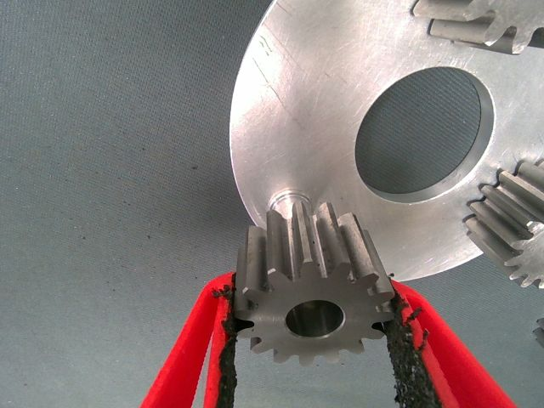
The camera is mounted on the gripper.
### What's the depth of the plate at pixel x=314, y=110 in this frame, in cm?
11.1 centimeters

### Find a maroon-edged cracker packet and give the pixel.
I don't see any maroon-edged cracker packet in this image.

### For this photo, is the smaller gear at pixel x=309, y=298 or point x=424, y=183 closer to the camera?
the smaller gear at pixel x=309, y=298

